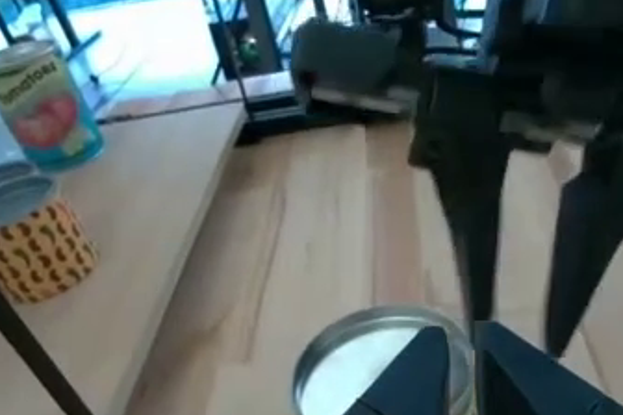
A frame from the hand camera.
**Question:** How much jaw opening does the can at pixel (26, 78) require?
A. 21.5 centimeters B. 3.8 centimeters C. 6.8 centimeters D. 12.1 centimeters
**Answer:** C.

